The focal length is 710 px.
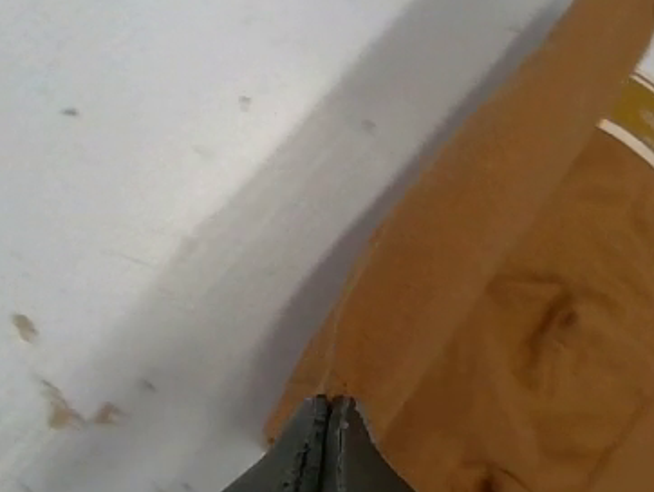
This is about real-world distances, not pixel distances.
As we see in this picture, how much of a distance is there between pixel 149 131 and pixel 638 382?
0.206 meters

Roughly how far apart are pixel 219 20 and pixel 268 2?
0.75 inches

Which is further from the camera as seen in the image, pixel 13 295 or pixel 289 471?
pixel 13 295

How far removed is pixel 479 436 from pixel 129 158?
0.155 m

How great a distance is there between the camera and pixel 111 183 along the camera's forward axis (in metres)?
0.237

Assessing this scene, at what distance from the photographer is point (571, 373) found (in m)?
0.262

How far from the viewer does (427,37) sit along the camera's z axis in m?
0.271

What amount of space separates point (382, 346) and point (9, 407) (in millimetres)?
124

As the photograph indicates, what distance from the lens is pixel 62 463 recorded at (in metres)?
0.222

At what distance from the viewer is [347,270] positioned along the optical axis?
0.827 ft

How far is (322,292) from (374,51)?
92 mm

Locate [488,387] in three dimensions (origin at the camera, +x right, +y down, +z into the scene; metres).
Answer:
(0.059, 0.052, 0.253)

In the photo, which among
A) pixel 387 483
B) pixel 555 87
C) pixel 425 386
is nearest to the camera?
pixel 387 483

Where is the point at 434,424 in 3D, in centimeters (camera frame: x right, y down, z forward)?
(3.8, 6.3, 24.6)

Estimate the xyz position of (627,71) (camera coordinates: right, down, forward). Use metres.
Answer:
(0.097, -0.056, 0.223)

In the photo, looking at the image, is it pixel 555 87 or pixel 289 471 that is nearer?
pixel 289 471

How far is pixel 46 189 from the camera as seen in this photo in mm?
232

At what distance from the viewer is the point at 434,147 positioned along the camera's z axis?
266mm

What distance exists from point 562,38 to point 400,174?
0.260 ft

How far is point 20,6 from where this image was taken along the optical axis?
9.36 inches

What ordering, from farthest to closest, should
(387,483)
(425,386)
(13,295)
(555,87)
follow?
(425,386), (13,295), (555,87), (387,483)

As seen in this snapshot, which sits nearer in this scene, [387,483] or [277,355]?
[387,483]

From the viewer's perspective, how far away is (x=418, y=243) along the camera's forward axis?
18.4cm
